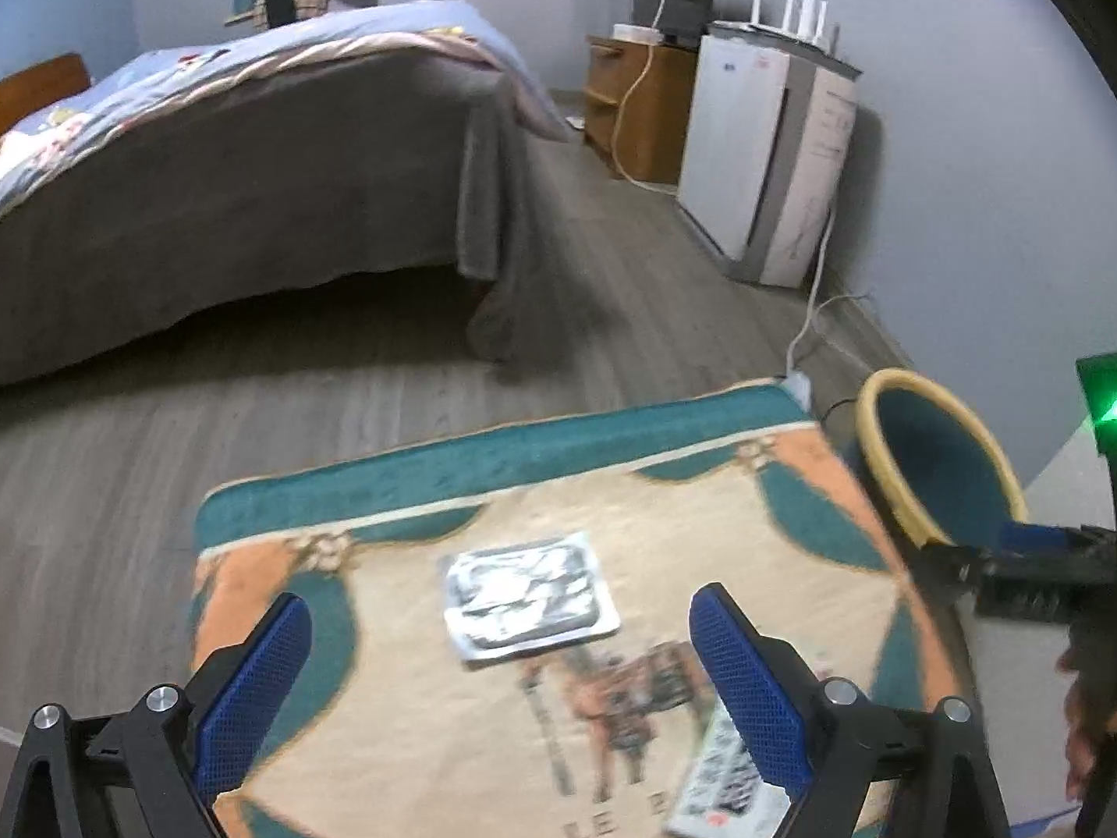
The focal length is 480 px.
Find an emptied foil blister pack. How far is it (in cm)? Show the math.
Pixel: (534, 595)
Edges: (445, 614), (603, 578)
Size in the image = √((603 - 445)² + (614 - 578)²) = 162 px
True size ≈ 10.0 cm
Distance from the camera = focal length × true size / size in the image = 480 × 10.0 / 162 = 29.6 cm
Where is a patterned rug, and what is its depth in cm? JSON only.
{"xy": [409, 814], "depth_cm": 20.3}
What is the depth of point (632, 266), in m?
0.97
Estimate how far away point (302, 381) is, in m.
0.73
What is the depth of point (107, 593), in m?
0.49
